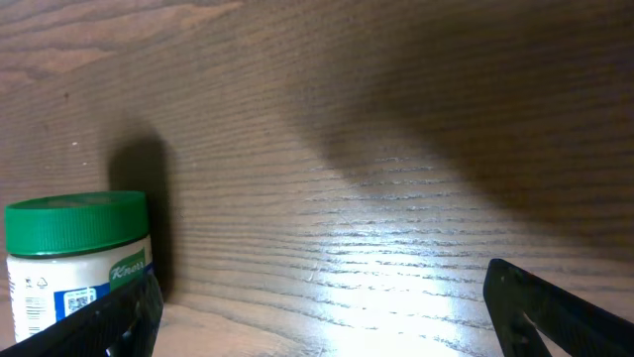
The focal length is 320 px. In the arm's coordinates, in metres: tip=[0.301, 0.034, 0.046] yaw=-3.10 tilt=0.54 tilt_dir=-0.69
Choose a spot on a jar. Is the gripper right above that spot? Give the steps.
Jar: at (77, 237)
Going straight down, the gripper lands at: (367, 243)
Error right in the picture ≈ -0.135 m
Error up in the picture ≈ -0.001 m
Picture right, in the arm's axes = (cos(yaw), sin(yaw)) = (cos(-3.10), sin(-3.10)) = (-0.999, -0.042)
Picture up, in the arm's axes = (-sin(yaw), cos(yaw)) = (0.042, -0.999)
Move = error right × picture right + error up × picture up = -0.135 × (-0.999, -0.042) + (-0.001) × (0.042, -0.999) = (0.135, 0.007) m
Goal = tip + move = (0.301, 0.034) + (0.135, 0.007) = (0.436, 0.041) m
Distance to move = √(0.135² + 0.007²) = 0.135 m
Lined up (within 0.02 m)? 0.135 ≥ 0.02, so no
